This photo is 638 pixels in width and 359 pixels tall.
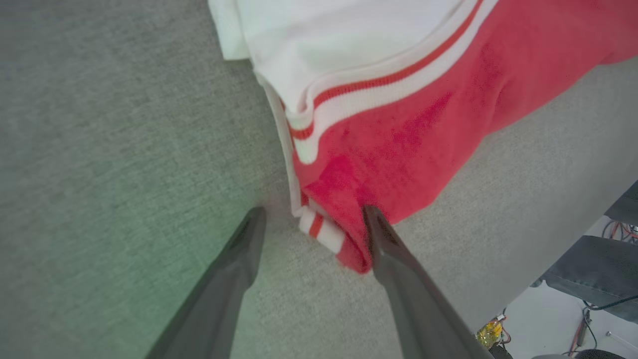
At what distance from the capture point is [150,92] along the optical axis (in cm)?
10.4

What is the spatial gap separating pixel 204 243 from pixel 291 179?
2.03 inches

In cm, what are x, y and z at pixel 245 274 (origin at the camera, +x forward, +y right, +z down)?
(7.7, -2.3, 3.3)

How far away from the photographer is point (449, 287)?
17.4cm

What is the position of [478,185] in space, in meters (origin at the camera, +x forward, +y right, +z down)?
(0.157, 0.104, 0.010)

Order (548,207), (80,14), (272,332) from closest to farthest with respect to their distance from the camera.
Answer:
(80,14)
(272,332)
(548,207)

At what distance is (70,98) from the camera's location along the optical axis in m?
0.096

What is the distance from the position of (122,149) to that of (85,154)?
1.4cm

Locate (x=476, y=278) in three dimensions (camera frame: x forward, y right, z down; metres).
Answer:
(0.184, 0.122, 0.083)

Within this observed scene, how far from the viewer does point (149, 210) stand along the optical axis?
108 mm

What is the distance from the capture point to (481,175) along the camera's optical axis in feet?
0.511

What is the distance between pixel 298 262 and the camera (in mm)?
131

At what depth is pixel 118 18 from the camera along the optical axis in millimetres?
98

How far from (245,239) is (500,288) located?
0.748 feet

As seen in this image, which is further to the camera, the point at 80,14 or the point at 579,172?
the point at 579,172

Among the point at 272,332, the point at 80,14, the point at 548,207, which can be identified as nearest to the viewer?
the point at 80,14

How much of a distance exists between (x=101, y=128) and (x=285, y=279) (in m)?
0.110

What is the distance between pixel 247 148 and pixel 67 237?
0.284 ft

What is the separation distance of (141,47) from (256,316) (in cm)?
14.0

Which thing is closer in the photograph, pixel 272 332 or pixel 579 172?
pixel 272 332

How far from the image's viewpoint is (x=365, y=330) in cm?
15.6

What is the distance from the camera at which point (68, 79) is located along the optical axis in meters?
0.095
